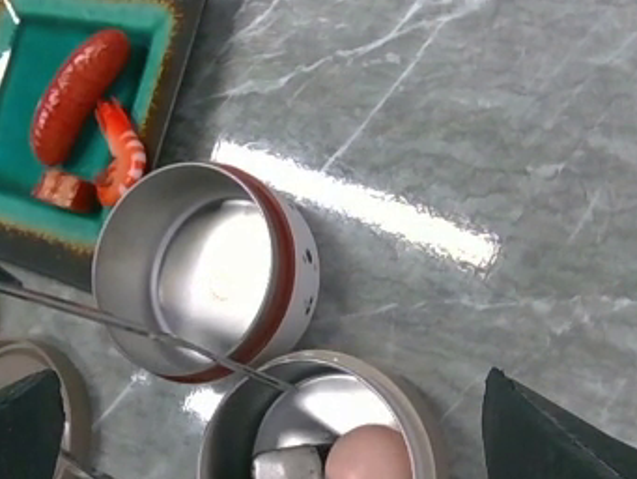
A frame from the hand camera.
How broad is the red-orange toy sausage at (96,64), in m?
0.029 m

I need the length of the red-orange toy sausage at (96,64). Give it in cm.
9.1 cm

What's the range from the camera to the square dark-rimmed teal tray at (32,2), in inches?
19.6 in

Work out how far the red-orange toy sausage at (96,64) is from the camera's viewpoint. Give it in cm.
44.6 cm

